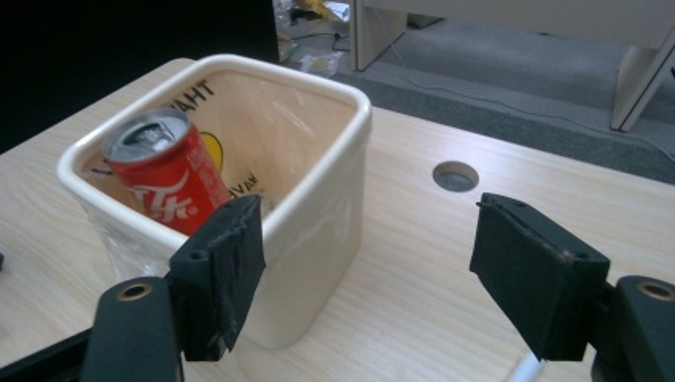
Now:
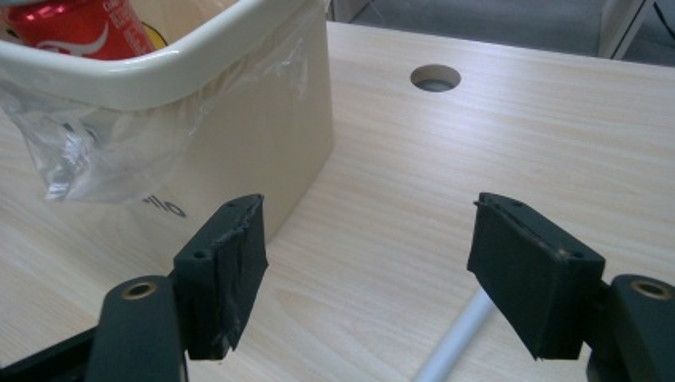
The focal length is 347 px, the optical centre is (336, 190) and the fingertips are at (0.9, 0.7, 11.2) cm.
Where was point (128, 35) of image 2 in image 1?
[201, 174]
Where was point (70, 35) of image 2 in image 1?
[159, 181]
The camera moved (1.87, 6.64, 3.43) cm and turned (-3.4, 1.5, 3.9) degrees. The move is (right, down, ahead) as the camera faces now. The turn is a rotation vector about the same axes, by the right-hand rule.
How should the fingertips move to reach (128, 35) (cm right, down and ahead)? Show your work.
In image 1: (201, 174)
Lens distortion: small
With the camera's turn undone = (201, 174) rotated by (3.4, -1.5, -3.9) degrees = (188, 163)
Disparity in y = 163 - 35 = 128 px
Pixels from centre = 163 - 190 = -27 px
Depth = (focal length * move down - pixels from centre * move ahead) / disparity = (347 * 6.64 - (-27) * 3.43) / 128 = (2304.08 - (-92.61)) / 128 = 2396.69 / 128 = 18.7 cm
Right of the camera ~ -11.4 cm
Down from the camera ~ -8.4 cm
From the fingertips = (right, down, depth) - fingertips = (-11.4, -8.4, 18.7) - (0.9, 0.7, 11.2) = (-12.3, -9.1, 7.5) cm
If I closed now, would that point be between the fingertips? no
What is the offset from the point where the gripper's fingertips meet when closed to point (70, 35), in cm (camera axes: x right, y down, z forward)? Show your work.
In image 1: (159, 181)
Lens distortion: small
With the camera's turn undone = (159, 181) rotated by (3.4, -1.5, -3.9) degrees = (146, 173)
Disparity in y = 173 - 35 = 138 px
Pixels from centre = 173 - 190 = -17 px
Depth = (focal length * move down - pixels from centre * move ahead) / disparity = (347 * 6.64 - (-17) * 3.43) / 138 = (2304.08 - (-58.31)) / 138 = 2362.39 / 138 = 17.1 cm
Right of the camera = (x - centre x) * depth / focal length = (70 - 336) * 17.1 / 347 = -13.1 cm
Down from the camera = (y - centre y) * depth / focal length = (35 - 190) * 17.1 / 347 = -7.6 cm
From the fingertips = (right, down, depth) - fingertips = (-13.1, -7.6, 17.1) - (0.9, 0.7, 11.2) = (-14.0, -8.3, 5.9) cm
If I closed now, would that point be between the fingertips? no
